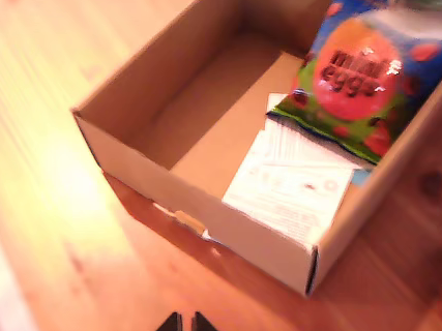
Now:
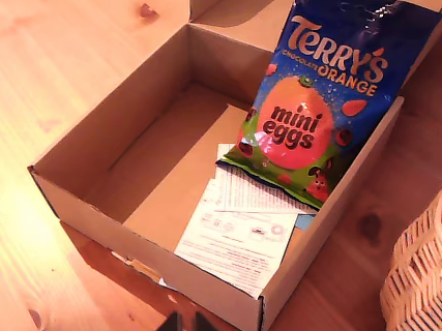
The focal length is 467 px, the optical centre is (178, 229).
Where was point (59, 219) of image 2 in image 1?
[101, 169]
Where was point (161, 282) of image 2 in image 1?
[205, 235]
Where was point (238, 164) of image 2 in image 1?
[291, 116]
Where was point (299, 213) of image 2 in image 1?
[355, 168]
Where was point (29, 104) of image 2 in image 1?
[72, 52]
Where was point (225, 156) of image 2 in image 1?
[276, 107]
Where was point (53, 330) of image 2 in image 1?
[94, 278]
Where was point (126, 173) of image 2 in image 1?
[171, 123]
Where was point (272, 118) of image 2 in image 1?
[332, 63]
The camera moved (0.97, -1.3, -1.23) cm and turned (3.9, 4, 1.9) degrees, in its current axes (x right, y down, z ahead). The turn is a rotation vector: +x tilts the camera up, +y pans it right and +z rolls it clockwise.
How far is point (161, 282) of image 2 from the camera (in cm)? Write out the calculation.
In image 1: (205, 235)
Lens distortion: small
With the camera's turn undone = (205, 235) rotated by (-3.9, -4, -1.9) degrees = (173, 266)
Shift in y = 266 - 282 = -16 px
Pixels from centre = 266 - 229 = 37 px
Depth = (focal length × move down - pixels from centre × move ahead) / shift = (467 × (-1.3) - 37 × (-1.23)) / (-16) = (-607.1 - (-45.51)) / (-16) = -561.59 / (-16) = 35.1 cm
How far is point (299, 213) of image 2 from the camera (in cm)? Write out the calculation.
In image 1: (355, 168)
Lens distortion: small
With the camera's turn undone = (355, 168) rotated by (-3.9, -4, -1.9) degrees = (316, 196)
Shift in x = 316 - 299 = 17 px
Pixels from centre = 316 - 178 = 138 px
Depth = (focal length × move right - pixels from centre × move ahead) / shift = (467 × 0.97 - 138 × (-1.23)) / 17 = (452.99 - (-169.74)) / 17 = 622.73 / 17 = 36.6 cm
